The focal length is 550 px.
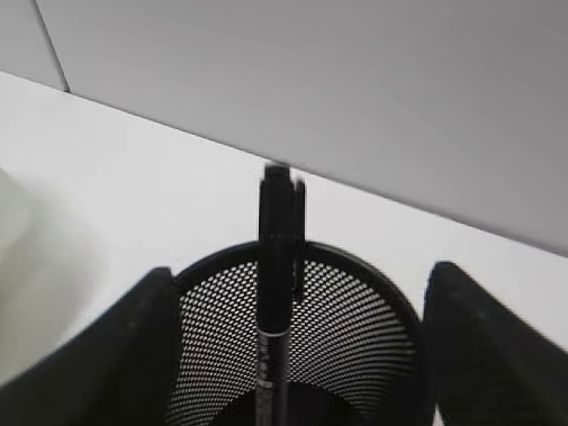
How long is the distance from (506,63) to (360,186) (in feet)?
0.394

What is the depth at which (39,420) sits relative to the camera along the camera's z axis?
2.70 inches

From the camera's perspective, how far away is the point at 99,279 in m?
0.289

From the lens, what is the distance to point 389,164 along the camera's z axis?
32.2 cm

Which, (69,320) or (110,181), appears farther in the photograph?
(110,181)

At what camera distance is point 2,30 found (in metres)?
0.404

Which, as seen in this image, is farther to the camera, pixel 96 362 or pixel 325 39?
pixel 325 39

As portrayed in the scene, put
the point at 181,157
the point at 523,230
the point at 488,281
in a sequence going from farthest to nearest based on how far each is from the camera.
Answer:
the point at 181,157 > the point at 523,230 > the point at 488,281

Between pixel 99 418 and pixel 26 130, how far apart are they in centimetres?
33.7

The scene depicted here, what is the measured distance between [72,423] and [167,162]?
28.4 centimetres

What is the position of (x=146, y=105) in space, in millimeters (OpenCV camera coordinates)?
(-95, -75, 387)

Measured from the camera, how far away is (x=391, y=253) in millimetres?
284

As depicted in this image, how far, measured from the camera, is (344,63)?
0.942ft

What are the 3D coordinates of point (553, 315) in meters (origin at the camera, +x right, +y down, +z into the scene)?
(0.127, 0.048, 0.258)

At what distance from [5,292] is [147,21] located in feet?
0.558

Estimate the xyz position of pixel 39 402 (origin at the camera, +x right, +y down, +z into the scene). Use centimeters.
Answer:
(-3.1, 2.4, 7.3)

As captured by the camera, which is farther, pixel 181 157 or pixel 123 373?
pixel 181 157

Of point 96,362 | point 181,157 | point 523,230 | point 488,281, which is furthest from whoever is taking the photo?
point 181,157

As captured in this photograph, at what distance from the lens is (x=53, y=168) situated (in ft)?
1.141

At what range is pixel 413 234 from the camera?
29.2cm

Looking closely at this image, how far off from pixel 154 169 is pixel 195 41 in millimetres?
80

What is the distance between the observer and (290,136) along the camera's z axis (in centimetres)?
34.6

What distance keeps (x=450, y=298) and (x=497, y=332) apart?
0.014 m
